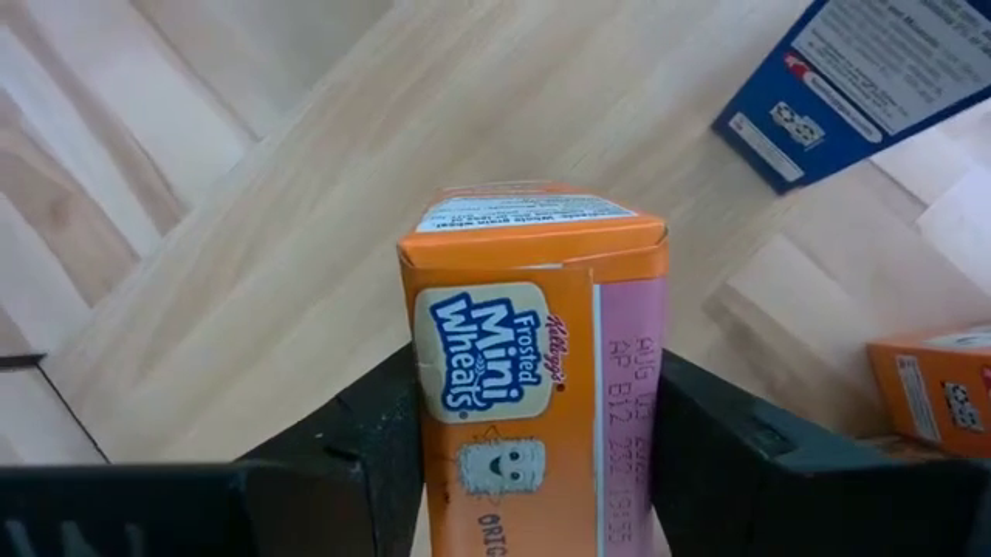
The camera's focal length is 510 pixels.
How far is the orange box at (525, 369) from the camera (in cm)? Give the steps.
True size ≈ 3.9 cm
Opposite edges: (418, 369), (658, 369)
Apparent size = 658 − 418 = 240 px
Distance = focal length × true size ÷ apparent size = 510 × 3.9 ÷ 240 = 8.3 cm
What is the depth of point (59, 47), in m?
0.320
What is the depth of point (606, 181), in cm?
22.0
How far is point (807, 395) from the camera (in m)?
0.242
